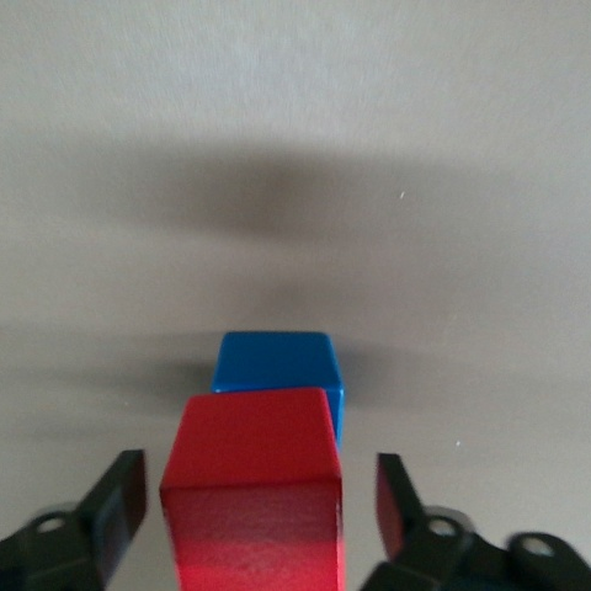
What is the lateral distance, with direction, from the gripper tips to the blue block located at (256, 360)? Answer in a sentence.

The arm's lateral step to align the jaws with the blue block located at (256, 360) is 0.5 cm to the left.

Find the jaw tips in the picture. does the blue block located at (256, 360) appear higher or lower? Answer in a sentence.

In the picture, the blue block located at (256, 360) appears higher than the jaw tips.

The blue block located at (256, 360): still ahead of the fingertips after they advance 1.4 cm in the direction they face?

Yes.

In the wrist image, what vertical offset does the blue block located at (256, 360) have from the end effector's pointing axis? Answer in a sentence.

In the gripper's frame, the blue block located at (256, 360) sits relative to its pointing line, up or down, at 3.1 cm up.

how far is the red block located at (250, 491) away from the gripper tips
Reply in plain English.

Distance from the fingertips to the red block located at (250, 491): 4.1 cm.

